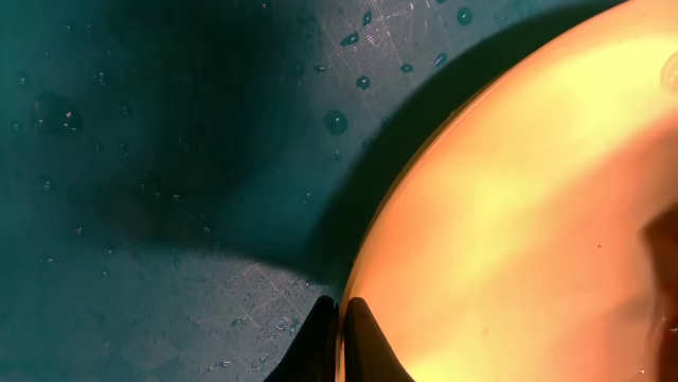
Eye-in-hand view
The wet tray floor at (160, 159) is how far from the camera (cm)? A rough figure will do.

9cm

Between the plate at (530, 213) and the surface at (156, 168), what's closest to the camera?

the surface at (156, 168)

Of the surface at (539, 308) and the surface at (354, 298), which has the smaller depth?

the surface at (354, 298)

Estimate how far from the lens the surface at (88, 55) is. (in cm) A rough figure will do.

8cm

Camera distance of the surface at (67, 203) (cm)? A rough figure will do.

9cm

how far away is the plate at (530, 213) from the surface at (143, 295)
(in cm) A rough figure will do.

12cm

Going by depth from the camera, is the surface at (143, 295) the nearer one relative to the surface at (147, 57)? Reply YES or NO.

NO

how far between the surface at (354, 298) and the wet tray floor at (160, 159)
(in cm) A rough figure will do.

6cm

